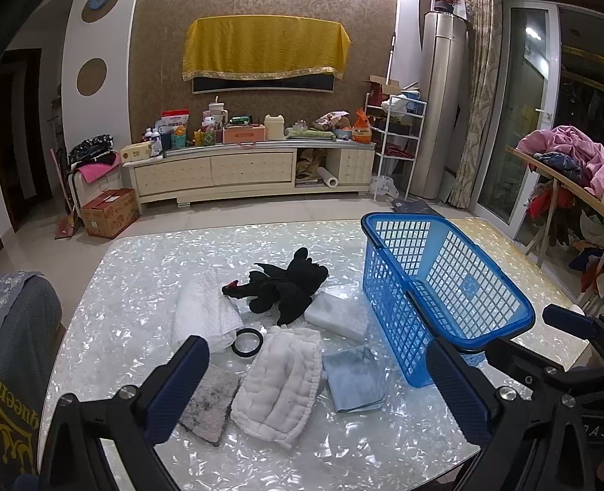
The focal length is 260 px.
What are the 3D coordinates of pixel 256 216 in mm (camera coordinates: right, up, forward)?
(-284, 185, 1598)

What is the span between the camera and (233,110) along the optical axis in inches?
66.00

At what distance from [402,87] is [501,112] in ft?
3.010

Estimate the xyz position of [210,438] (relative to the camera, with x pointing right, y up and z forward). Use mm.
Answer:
(-109, -217, 219)

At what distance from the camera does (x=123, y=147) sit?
1571 millimetres

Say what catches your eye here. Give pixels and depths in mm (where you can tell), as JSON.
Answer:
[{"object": "folded white towel", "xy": [200, 312], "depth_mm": 344}, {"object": "empty blue basket", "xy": [517, 316]}, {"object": "grey cover", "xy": [6, 358]}, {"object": "small white cloth", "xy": [338, 314], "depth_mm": 375}, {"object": "black plush toy", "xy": [286, 284], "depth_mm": 391}, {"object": "light blue cloth", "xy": [353, 377], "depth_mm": 298}]

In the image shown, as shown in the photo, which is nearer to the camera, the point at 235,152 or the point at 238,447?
the point at 238,447

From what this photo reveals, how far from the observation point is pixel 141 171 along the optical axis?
1418 millimetres

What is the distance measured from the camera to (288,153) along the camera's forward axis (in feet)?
5.407

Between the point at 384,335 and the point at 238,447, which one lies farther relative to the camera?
the point at 384,335

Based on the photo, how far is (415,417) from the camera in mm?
247

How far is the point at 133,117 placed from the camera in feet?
4.908

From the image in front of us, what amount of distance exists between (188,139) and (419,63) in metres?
1.994

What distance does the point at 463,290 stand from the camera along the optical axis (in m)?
0.365

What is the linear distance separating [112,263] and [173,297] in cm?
22.1

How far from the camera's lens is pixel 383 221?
406mm

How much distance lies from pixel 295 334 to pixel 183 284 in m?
0.237

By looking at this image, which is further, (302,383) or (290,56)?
(290,56)
